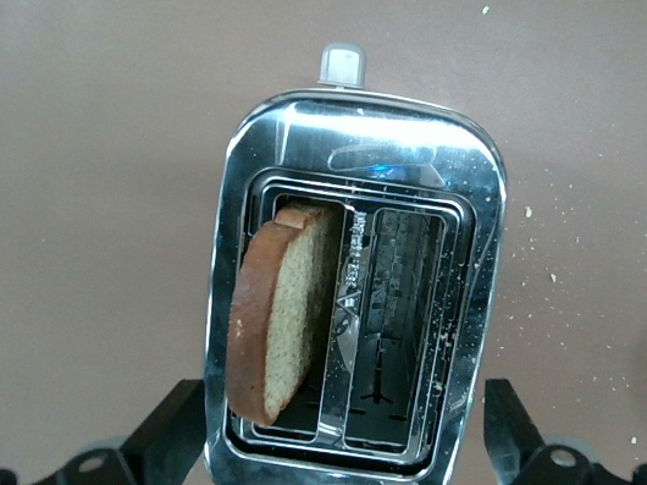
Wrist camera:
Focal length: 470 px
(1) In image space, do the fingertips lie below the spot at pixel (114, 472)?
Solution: no
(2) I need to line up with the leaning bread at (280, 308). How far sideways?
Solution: 3.4 centimetres to the left
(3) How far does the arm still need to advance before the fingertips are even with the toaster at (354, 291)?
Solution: 8.6 centimetres
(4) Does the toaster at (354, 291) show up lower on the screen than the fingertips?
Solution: no
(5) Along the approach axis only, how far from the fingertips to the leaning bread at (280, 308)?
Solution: 5.5 centimetres
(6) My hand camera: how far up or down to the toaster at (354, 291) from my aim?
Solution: 1.3 centimetres up
